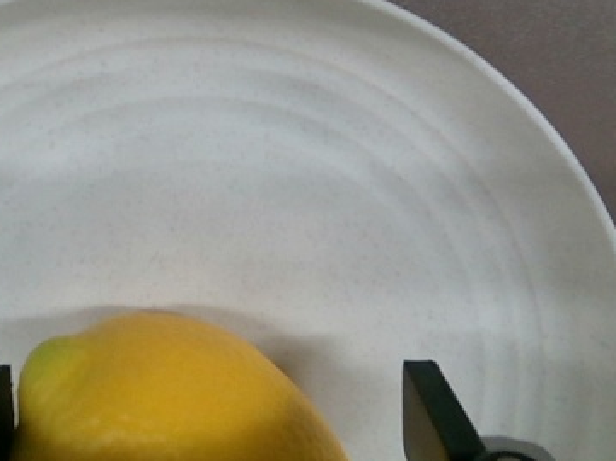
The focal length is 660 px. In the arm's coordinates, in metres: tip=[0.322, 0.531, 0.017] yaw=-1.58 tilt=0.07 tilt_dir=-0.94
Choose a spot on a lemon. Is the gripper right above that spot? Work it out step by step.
Lemon: at (181, 431)
Where the gripper would land: (208, 374)
Offset right in the image ≈ -0.005 m
Offset up in the image ≈ 0.005 m, after correcting for the viewing angle (in raw pixels, the point is below the landing spot)
Image right, in the arm's axes = (cos(yaw), sin(yaw)) = (cos(-1.58), sin(-1.58)) = (-0.009, -1.000)
Image up, in the arm's axes = (-sin(yaw), cos(yaw)) = (1.000, -0.009)
Move = offset right · image right + offset up · image up = -0.005 · (-0.009, -1.000) + 0.005 · (1.000, -0.009) = (0.005, 0.005) m
Goal = tip + move = (0.322, 0.531) + (0.005, 0.005) = (0.327, 0.536) m
Length of the move = √(0.005² + 0.005²) = 0.007 m
Lined up (within 0.02 m)? 0.007 < 0.02, so yes
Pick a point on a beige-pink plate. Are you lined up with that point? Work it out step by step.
Beige-pink plate: at (212, 132)
Where the gripper would land: (208, 374)
Offset right in the image ≈ 0.002 m
Offset up in the image ≈ 0.059 m
Image right, in the arm's axes = (cos(yaw), sin(yaw)) = (cos(-1.58), sin(-1.58)) = (-0.009, -1.000)
Image up, in the arm's axes = (-sin(yaw), cos(yaw)) = (1.000, -0.009)
Move = offset right · image right + offset up · image up = 0.002 · (-0.009, -1.000) + 0.059 · (1.000, -0.009) = (0.059, -0.003) m
Goal = tip + move = (0.322, 0.531) + (0.059, -0.003) = (0.381, 0.528) m
Length of the move = √(0.059² + (-0.003)²) = 0.059 m
Lined up (within 0.02 m)? 0.059 ≥ 0.02, so no
